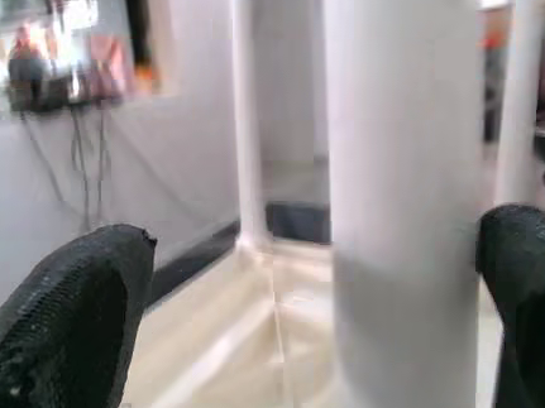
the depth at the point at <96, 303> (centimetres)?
around 7.6 cm
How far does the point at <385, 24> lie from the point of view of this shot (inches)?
around 3.4 in
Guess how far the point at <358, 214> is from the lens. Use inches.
around 3.8 in
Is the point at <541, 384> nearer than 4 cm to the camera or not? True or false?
false
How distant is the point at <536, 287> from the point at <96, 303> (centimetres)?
around 6.5 cm
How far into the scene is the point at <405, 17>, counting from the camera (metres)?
around 0.085 m
